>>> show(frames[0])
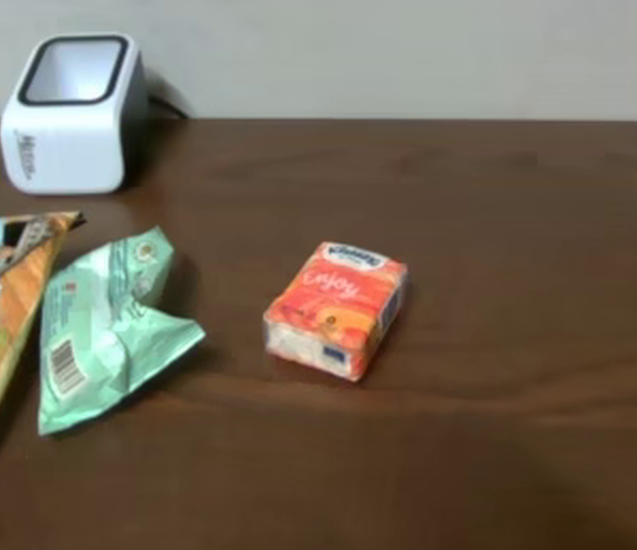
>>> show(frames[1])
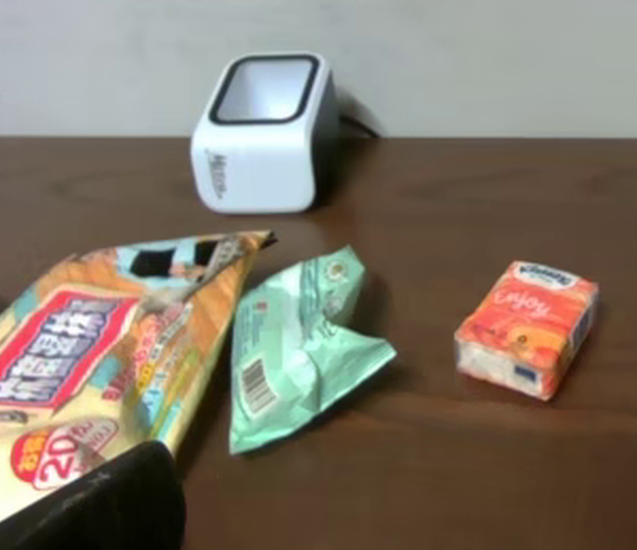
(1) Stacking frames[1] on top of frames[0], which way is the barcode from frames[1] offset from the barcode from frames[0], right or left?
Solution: Right.
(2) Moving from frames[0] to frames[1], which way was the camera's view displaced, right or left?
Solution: Left.
